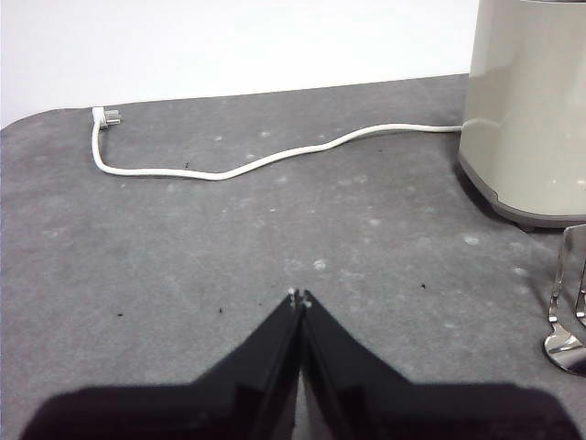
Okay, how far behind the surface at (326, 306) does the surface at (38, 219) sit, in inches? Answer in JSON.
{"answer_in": 5.2}

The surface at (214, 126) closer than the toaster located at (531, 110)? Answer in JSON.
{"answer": false}

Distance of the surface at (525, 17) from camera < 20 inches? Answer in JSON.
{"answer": true}

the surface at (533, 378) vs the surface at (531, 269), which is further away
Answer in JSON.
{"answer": "surface at (531, 269)"}

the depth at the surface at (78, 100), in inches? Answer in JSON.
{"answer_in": 28.6}

